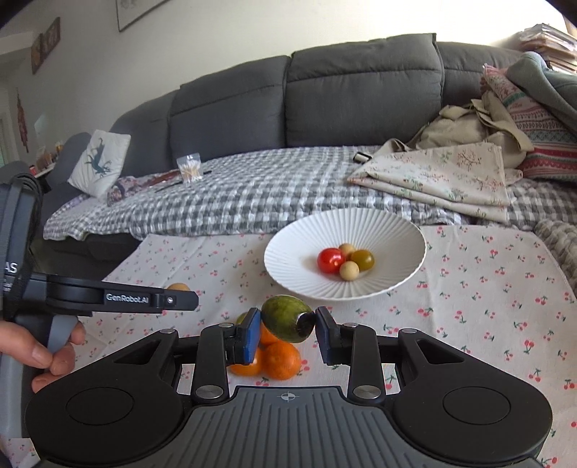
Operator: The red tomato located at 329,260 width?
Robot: 3.3 cm
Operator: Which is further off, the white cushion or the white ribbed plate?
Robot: The white cushion
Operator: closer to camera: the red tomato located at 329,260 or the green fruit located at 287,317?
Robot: The green fruit
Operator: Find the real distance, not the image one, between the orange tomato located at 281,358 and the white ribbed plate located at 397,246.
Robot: 22.2 cm
